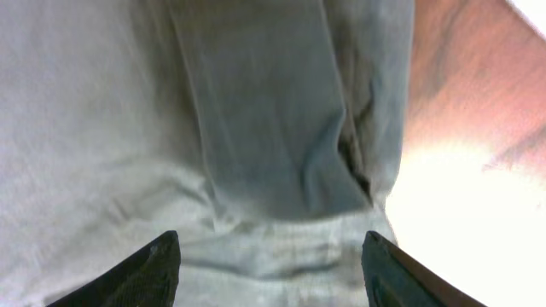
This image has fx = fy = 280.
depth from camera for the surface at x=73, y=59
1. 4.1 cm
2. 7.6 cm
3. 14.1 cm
3
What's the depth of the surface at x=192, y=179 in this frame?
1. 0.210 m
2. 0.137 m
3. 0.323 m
2
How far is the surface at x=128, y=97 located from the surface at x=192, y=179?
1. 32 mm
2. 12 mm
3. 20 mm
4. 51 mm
4
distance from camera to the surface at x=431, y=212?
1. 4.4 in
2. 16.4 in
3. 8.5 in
1
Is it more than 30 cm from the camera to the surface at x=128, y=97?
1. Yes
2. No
2
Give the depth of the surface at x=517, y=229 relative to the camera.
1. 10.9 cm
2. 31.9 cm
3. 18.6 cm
1
